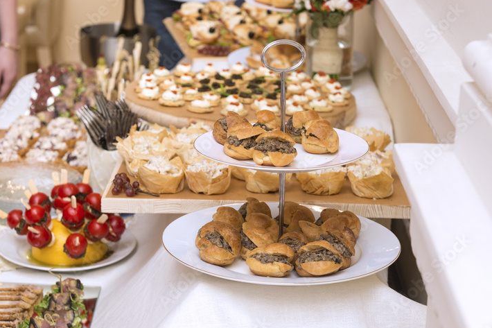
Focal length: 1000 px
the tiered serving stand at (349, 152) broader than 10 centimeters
yes
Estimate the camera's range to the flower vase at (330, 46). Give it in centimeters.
approx. 174.9 centimeters
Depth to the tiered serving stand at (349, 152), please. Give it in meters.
approx. 1.070 meters
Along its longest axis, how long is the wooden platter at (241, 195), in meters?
approx. 0.387 meters
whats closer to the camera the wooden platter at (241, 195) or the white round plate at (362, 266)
the white round plate
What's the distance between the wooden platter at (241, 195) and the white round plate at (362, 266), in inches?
approx. 9.8 inches
